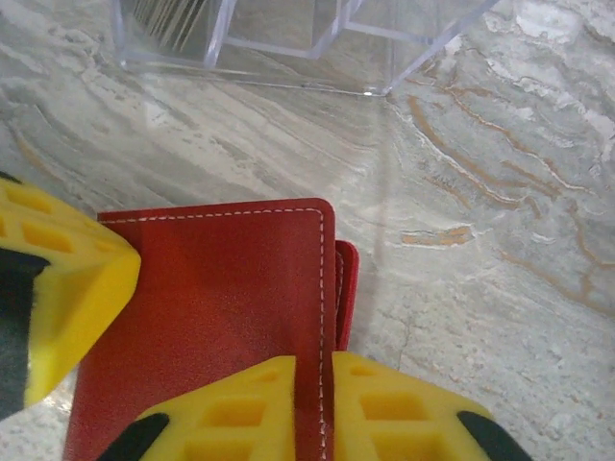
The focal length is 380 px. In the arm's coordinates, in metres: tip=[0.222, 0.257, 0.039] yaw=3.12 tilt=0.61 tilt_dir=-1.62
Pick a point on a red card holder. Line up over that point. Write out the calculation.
Red card holder: pixel (235, 293)
Where the gripper would land: (312, 370)
Error right in the picture ≈ -0.021 m
Error up in the picture ≈ 0.020 m
Picture right, in the arm's axes = (cos(yaw), sin(yaw)) = (cos(3.12), sin(3.12)) = (-1.000, 0.022)
Picture up, in the arm's axes = (-sin(yaw), cos(yaw)) = (-0.022, -1.000)
Move = error right × picture right + error up × picture up = -0.021 × (-1.000, 0.022) + 0.020 × (-0.022, -1.000) = (0.021, -0.020) m
Goal = tip + move = (0.222, 0.257) + (0.021, -0.020) = (0.243, 0.237) m
Distance to move = √(0.021² + (-0.020)²) = 0.029 m
Lined up already (within 0.02 m)? 0.029 ≥ 0.02, so no
